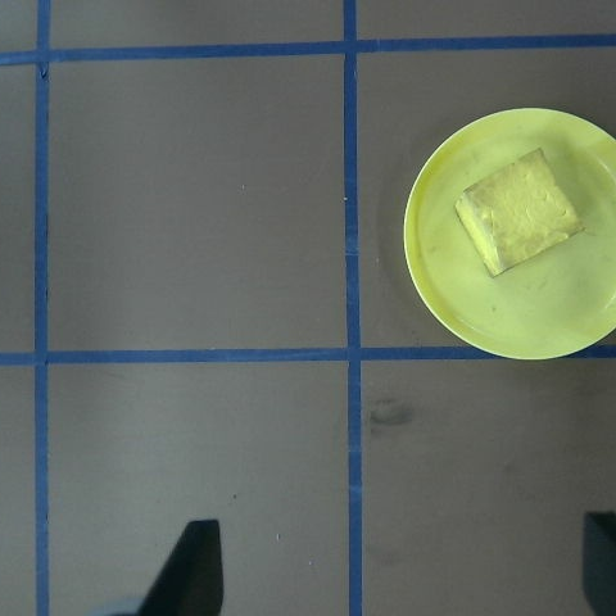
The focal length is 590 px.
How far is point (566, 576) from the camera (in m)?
0.45
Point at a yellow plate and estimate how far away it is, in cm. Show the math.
Pixel: (553, 304)
Endpoints: (531, 108), (531, 358)
Size in the image = 358 - 108 = 250 px
Physical size ≈ 18.3 cm
Distance from the camera = focal length * physical size / size in the image = 590 * 18.3 / 250 = 43.2 cm
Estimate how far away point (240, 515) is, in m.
0.46
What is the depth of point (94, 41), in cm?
46.1
